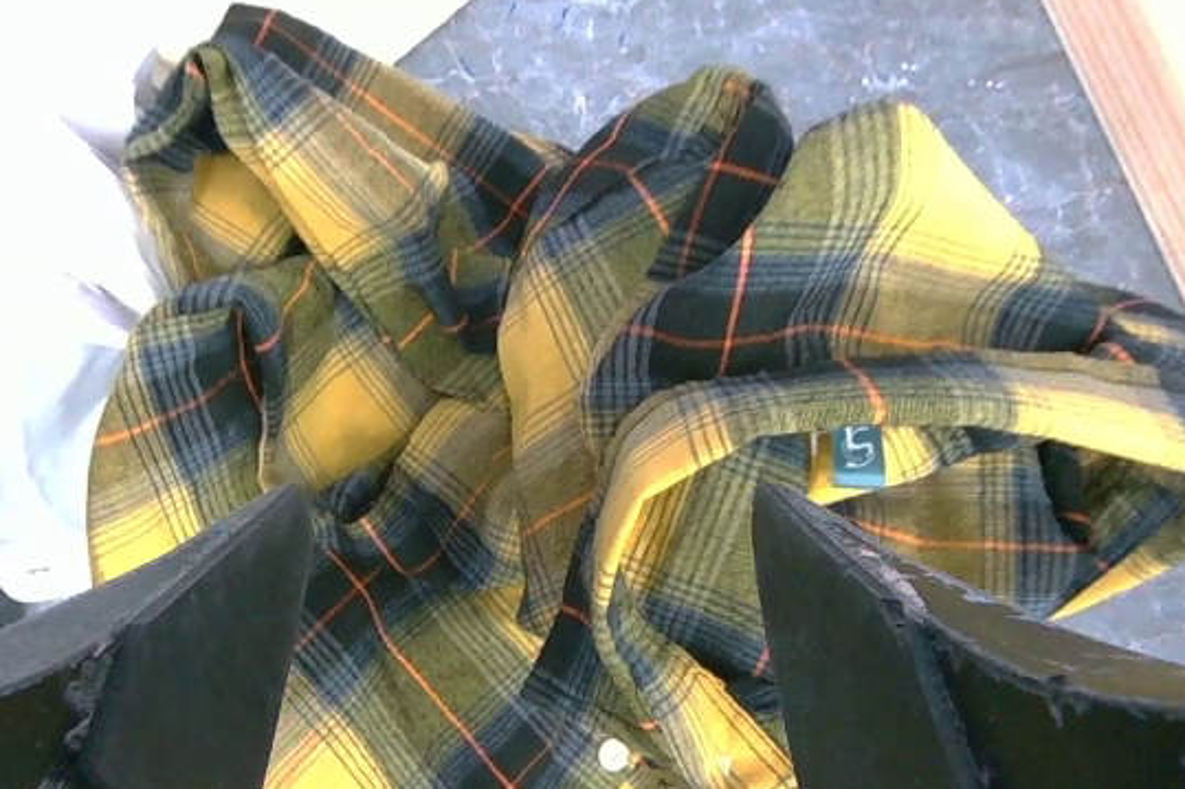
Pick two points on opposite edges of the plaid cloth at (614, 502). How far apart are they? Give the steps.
True size ≈ 33.5 cm
Edge pixels: (97, 445), (1167, 564)
Size in pixels = sqrt((1167 - 97)^2 + (564 - 445)^2) = 1077 px
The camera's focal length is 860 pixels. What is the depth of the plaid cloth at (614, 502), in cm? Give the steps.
Distance from the camera = focal length * true size / size in pixels = 860 * 33.5 / 1077 = 26.8 cm
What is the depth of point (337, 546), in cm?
32.5
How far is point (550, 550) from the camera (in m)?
0.277
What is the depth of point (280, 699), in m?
0.130
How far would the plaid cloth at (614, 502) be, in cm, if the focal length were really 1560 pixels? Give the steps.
Distance from the camera = focal length * true size / size in pixels = 1560 * 33.5 / 1077 = 48.5 cm
